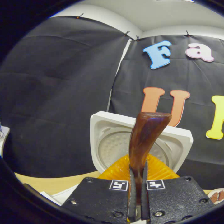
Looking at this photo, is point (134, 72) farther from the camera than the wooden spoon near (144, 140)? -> Yep.
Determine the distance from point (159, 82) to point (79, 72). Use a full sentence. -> A string stretched from point (159, 82) to point (79, 72) would measure 64.2 cm.
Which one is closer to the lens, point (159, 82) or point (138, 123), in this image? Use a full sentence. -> Of point (159, 82) and point (138, 123), the one in front from the camera's view is point (138, 123).
